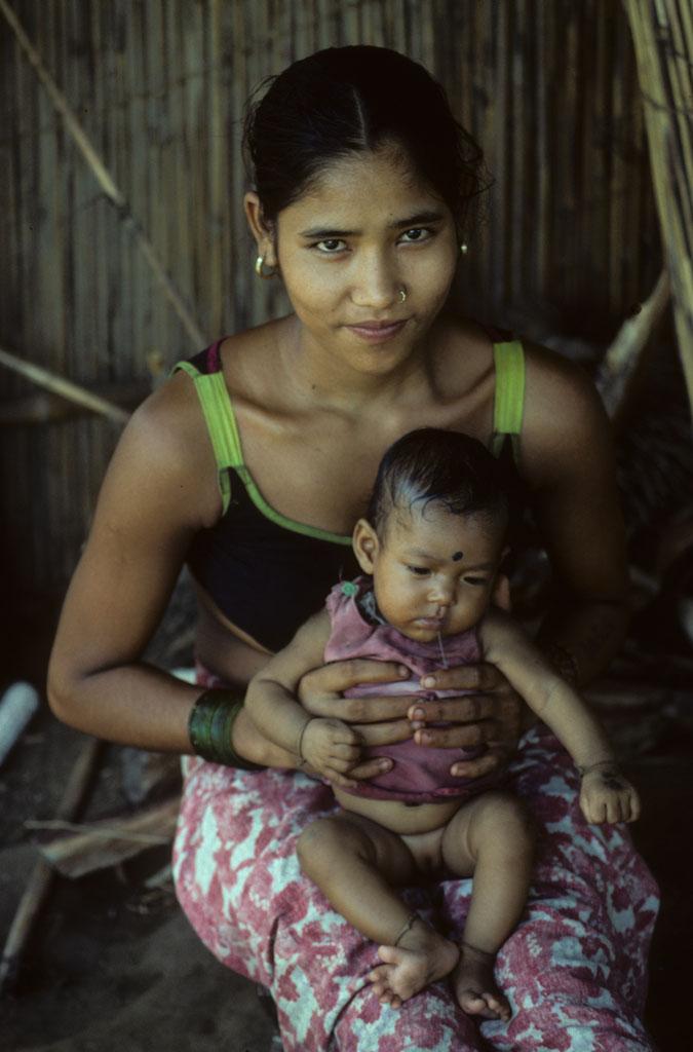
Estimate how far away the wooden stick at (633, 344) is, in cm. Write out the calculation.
Edges: (665, 267), (603, 404)
Physical size ≈ 38.5 cm
Apparent size = √((665 − 603)² + (404 − 267)²) = 150 px
Focal length ≈ 1300 px
Distance from the camera = focal length × physical size ÷ apparent size = 1300 × 38.5 ÷ 150 = 333.7 cm
